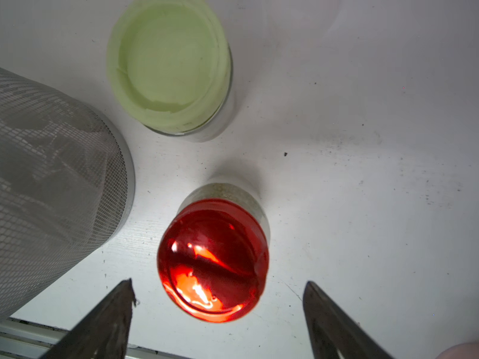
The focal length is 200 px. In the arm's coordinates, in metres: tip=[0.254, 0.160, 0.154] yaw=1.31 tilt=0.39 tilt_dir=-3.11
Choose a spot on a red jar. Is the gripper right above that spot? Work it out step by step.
Red jar: pixel (213, 261)
Where the gripper would land: (219, 281)
Offset right in the picture ≈ -0.003 m
Offset up in the picture ≈ 0.010 m
Picture right, in the arm's axes = (cos(yaw), sin(yaw)) = (cos(1.31), sin(1.31)) = (0.258, 0.966)
Picture up, in the arm's axes = (-sin(yaw), cos(yaw)) = (-0.966, 0.258)
Move = offset right × picture right + offset up × picture up = -0.003 × (0.258, 0.966) + 0.010 × (-0.966, 0.258) = (-0.010, 0.000) m
Goal = tip + move = (0.254, 0.160) + (-0.010, 0.000) = (0.244, 0.160) m
Distance to move = √((-0.010)² + 0.000²) = 0.010 m
Lined up (within 0.02 m)? 0.010 < 0.02, so yes
